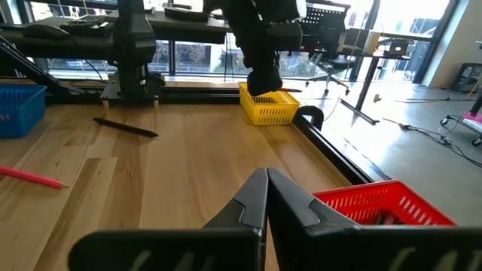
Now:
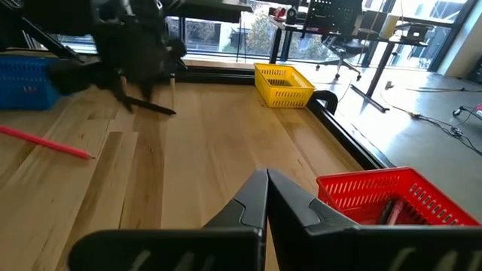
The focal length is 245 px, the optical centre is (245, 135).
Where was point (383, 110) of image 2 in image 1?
[373, 122]
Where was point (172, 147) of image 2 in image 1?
[153, 171]
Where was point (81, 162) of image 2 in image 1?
[53, 193]
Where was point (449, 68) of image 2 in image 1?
[432, 80]
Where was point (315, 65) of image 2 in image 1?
[304, 82]
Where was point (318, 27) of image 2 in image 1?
[304, 45]
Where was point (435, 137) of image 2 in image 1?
[426, 146]
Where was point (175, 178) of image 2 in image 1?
[154, 204]
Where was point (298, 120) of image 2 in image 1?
[284, 137]
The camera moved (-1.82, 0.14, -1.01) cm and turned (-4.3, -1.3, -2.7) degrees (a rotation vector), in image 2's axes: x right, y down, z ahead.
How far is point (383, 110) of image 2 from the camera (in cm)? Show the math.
In image 1: (373, 122)
Lens distortion: small
Without the rotation = (373, 122) rotated by (4.3, 1.3, 2.7) degrees = (382, 109)
Disparity in x = 382 - 383 = -1 px, too small to triangulate
Estimated depth ≈ 279.2 cm
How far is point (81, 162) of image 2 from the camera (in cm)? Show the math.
In image 1: (53, 193)
Lens distortion: small
Without the rotation = (53, 193) rotated by (4.3, 1.3, 2.7) degrees = (62, 164)
Disparity in x = 62 - 81 = -19 px
Pixels from centre = 62 - 245 = -183 px
Depth = (focal length * move right - pixels from centre * move ahead) / disparity = (245 * (-1.82) - (-183) * (-1.01)) / (-19) = (-445.9 - 184.83) / (-19) = -630.73 / (-19) = 33.2 cm
